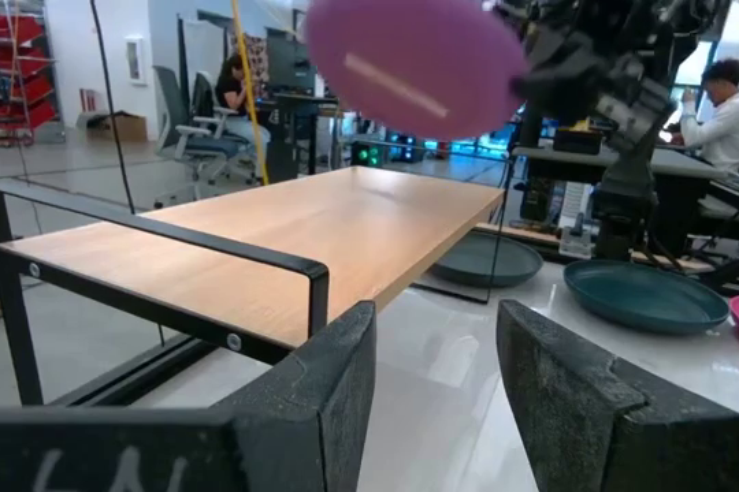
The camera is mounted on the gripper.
Q: Tell me if the tool tip is pointed at the shelf board located at 299,226 with no more than 5.1 centimeters of miss.
A: No.
Q: What forward advance puts the fingertips level with the shelf board located at 299,226? Answer in cm. Reply in plain English.
A: The approach depth from the fingertips to the shelf board located at 299,226 is about 21.6 centimeters.
